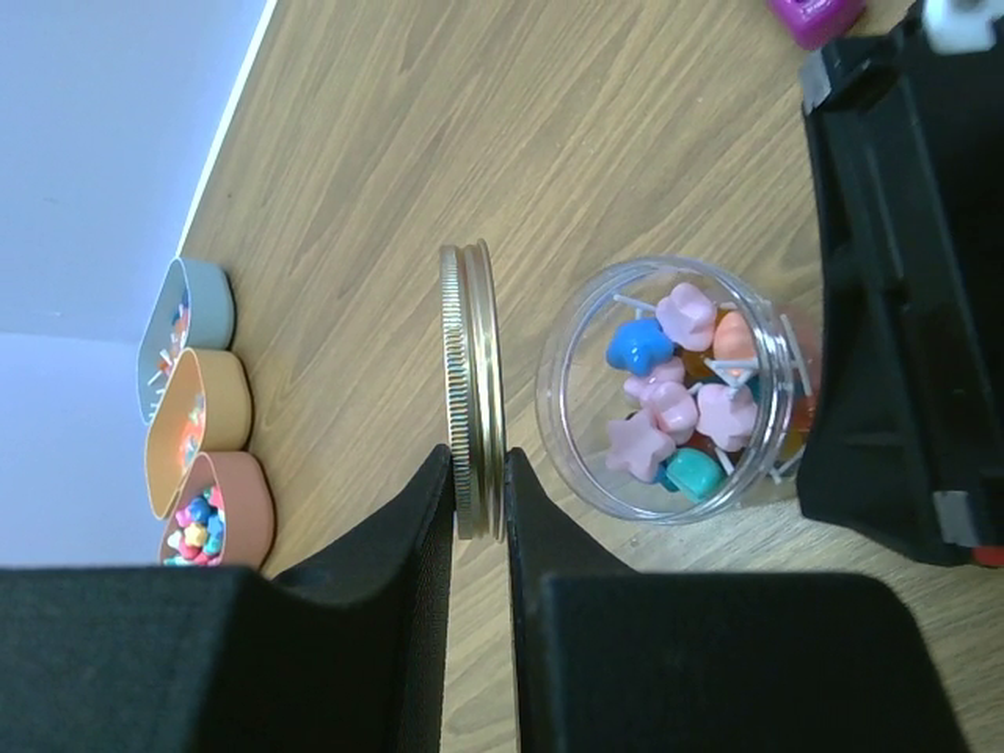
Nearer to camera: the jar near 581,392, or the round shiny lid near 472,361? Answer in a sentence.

Depth-wise, of the jar near 581,392 and the round shiny lid near 472,361, the nearer is the round shiny lid.

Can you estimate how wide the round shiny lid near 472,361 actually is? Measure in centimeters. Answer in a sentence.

The real-world width of the round shiny lid near 472,361 is close to 1.2 centimeters.

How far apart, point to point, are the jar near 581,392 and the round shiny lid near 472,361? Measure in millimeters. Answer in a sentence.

The jar near 581,392 and the round shiny lid near 472,361 are 153 millimeters apart.

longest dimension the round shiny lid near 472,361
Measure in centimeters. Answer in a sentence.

Measured along its longest side, the round shiny lid near 472,361 is about 6.6 centimeters.

